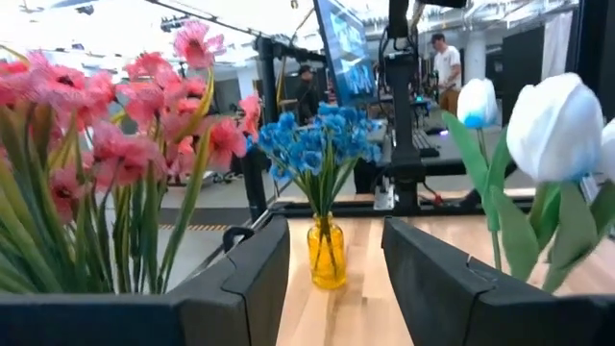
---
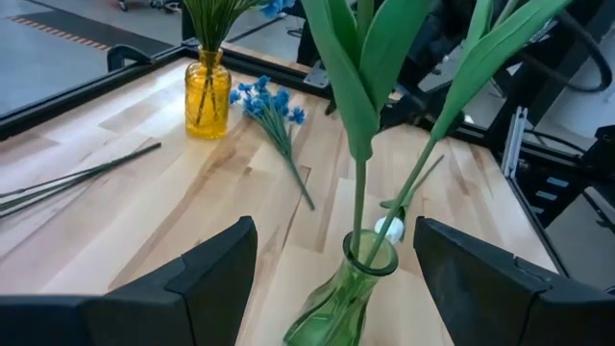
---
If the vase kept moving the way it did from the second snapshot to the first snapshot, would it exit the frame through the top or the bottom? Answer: The bottom.
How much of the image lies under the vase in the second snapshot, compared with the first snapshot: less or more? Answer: More.
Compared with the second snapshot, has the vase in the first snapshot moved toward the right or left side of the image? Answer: Right.
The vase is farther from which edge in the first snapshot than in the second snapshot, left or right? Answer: Left.
